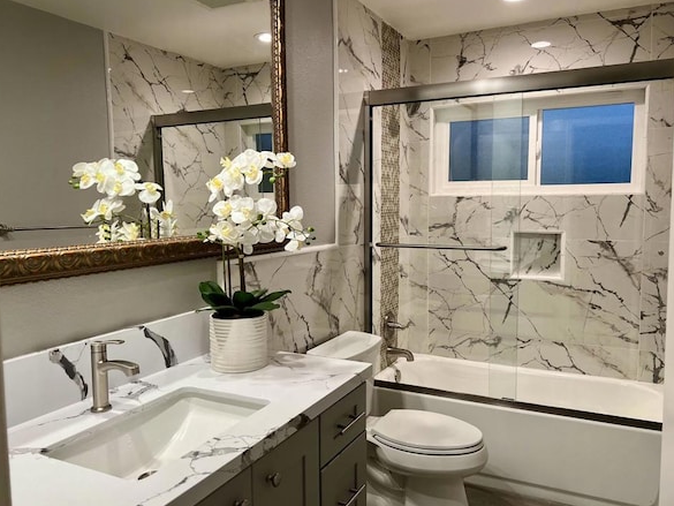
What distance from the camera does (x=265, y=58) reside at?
83.0 inches

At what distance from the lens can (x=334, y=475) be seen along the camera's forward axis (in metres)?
1.57

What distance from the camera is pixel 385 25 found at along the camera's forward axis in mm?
3139

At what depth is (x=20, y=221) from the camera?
1282 mm

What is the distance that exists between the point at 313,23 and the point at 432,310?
5.87 feet

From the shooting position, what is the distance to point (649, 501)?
7.61ft

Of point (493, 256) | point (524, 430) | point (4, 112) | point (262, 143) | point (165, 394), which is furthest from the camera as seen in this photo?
point (493, 256)

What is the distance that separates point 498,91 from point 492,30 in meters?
0.87

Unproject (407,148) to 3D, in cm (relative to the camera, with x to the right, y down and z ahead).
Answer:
(42, -62, 315)

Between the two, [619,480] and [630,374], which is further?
[630,374]

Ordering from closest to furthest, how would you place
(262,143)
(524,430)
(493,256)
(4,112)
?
(4,112) < (262,143) < (524,430) < (493,256)

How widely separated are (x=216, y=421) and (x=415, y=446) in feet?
3.07

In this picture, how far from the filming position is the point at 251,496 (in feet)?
3.90

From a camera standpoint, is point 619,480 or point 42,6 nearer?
point 42,6

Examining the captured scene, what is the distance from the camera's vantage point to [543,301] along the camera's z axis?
128 inches

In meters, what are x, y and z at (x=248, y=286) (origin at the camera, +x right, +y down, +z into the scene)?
(-0.34, 0.13, 2.01)

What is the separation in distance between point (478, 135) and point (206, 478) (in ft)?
7.75

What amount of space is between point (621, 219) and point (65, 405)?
2.94 meters

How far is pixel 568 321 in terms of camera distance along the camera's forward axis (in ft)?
10.5

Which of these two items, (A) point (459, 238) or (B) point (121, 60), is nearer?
(B) point (121, 60)

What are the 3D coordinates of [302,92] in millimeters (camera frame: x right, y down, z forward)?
(-152, -707, 2339)

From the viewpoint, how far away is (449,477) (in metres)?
2.09

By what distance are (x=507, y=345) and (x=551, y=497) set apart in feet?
2.58
